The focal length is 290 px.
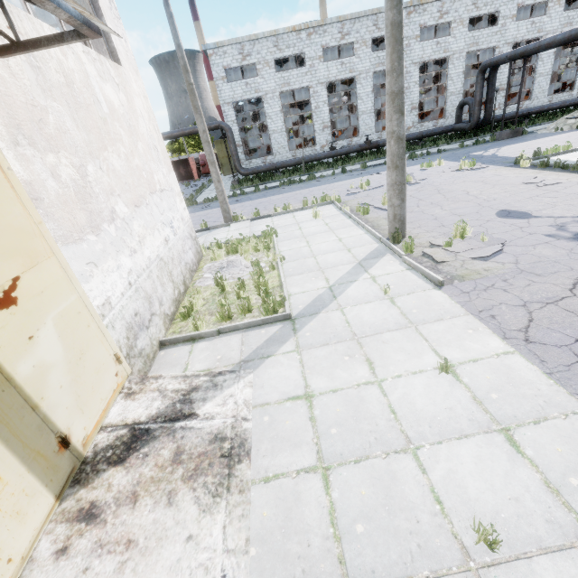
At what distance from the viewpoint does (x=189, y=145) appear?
77.4m

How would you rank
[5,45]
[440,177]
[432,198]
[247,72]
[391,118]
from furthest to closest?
[247,72] > [440,177] > [432,198] > [391,118] > [5,45]

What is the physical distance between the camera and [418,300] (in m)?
5.57

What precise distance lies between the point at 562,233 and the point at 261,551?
877 centimetres

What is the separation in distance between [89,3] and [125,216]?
5080mm

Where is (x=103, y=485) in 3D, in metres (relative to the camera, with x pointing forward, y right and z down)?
(3.10, -1.99, 2.11)

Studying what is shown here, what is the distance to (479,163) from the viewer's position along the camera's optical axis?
50.0 feet

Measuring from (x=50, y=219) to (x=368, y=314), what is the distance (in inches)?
199

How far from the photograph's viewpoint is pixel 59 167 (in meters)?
4.01

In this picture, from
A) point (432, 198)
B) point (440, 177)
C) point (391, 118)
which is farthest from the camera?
point (440, 177)

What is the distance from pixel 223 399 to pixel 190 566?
1845mm

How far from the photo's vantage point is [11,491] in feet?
8.27

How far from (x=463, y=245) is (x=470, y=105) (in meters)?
25.3

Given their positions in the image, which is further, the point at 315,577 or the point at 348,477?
the point at 348,477

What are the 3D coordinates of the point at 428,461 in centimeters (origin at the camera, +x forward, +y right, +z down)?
(301, 145, 180)

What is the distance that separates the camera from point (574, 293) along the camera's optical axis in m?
4.88

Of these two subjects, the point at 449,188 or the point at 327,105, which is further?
the point at 327,105

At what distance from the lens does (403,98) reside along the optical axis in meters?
6.86

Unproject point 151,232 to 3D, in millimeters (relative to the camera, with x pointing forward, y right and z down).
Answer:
(6520, -3107, -1273)

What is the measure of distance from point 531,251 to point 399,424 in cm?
557

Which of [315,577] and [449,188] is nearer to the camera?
[315,577]

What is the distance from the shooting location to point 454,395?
11.9ft

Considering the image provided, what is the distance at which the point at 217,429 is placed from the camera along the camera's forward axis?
3.74 metres
